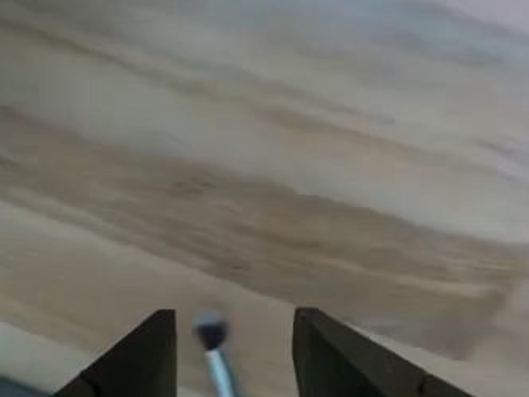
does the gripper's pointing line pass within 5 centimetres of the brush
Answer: Yes
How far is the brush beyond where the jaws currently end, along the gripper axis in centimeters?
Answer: Approx. 5.1 centimetres
